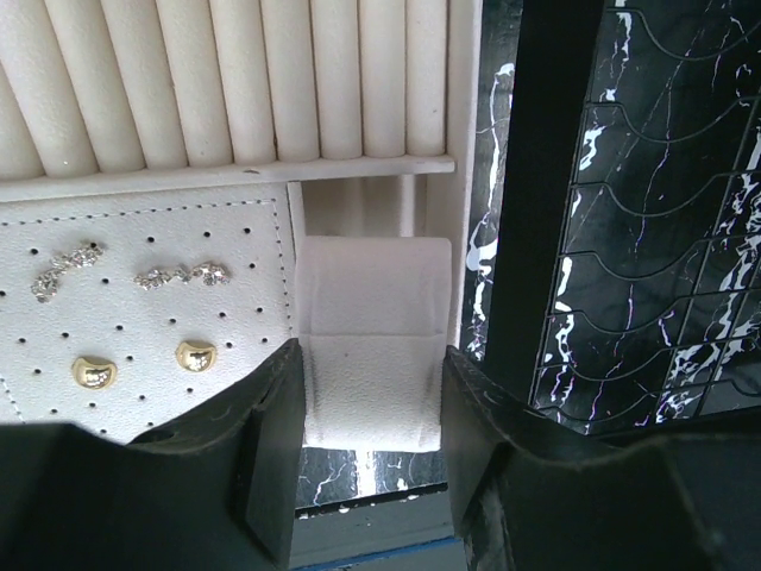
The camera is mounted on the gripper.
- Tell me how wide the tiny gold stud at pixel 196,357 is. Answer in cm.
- Probably around 1.3 centimetres.
